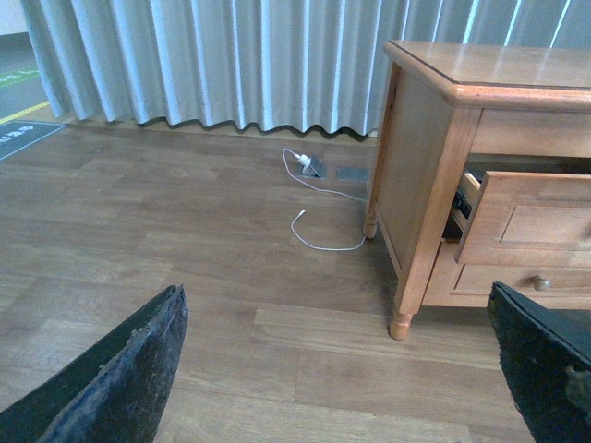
Q: Estimate depth: the point at (417, 81). Report lengths in centimeters. Just the number.
A: 60.8
Q: Depth of the point at (411, 291) from the viewer? Report lengths in centimeters. Just the number.
A: 66.0
Q: Determine whether the point at (106, 33) is positioned at a distance of less than 90 centimetres from the camera. (Y/N)
A: N.
Q: Which has the lower depth value, the point at (307, 152) or the point at (220, 196)?
A: point at (220, 196)
Q: Distance of the point at (126, 304) from the lens? Report lengths in centimeters. Just the number.
A: 81.7
Q: If you stretched a string from the point at (307, 152) straight to the point at (417, 81), how long would it be? Report lengths in centimeters. Just the number.
A: 94.3
Q: camera to the point at (39, 305) distance pls
Report lengths in centimeters. Just the number.
A: 80.3
